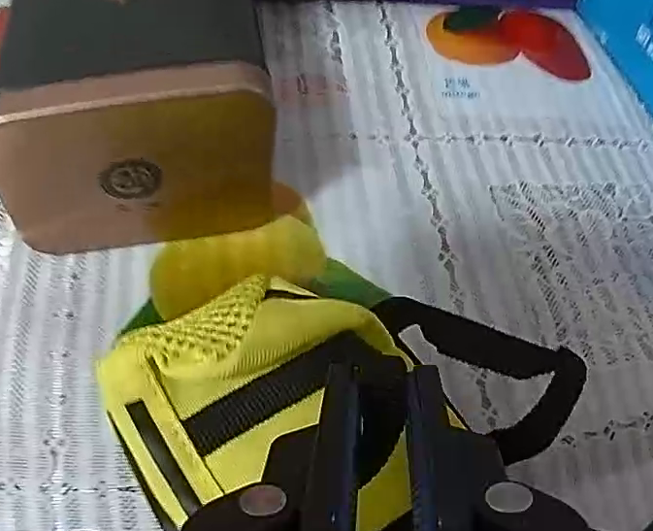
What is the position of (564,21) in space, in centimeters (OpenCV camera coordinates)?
(12.1, -12.5, 27.1)

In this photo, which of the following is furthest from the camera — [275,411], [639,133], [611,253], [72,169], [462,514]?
[639,133]

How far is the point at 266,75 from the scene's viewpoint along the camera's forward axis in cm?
14.5

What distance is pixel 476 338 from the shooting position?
17.9 cm

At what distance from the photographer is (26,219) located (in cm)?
15.9

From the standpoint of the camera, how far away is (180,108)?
0.14m

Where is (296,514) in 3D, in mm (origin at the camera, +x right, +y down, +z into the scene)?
(-4, 33, 76)

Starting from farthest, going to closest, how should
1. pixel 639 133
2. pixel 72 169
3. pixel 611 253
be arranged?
1. pixel 639 133
2. pixel 611 253
3. pixel 72 169

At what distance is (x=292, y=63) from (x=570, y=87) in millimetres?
125

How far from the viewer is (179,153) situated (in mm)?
152

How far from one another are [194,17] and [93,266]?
0.08 m

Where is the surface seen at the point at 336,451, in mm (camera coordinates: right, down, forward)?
(1, 28, 87)

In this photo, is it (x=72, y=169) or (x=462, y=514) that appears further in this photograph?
(x=72, y=169)

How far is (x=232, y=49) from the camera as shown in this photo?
0.14m

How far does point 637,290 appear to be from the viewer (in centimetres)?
19.5

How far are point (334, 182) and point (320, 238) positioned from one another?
0.078ft

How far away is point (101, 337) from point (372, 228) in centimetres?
9.3

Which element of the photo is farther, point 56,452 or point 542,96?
point 542,96

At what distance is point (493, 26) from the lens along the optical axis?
0.26 m

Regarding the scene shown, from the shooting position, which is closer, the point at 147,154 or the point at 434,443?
the point at 434,443

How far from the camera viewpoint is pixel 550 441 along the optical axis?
0.16 metres
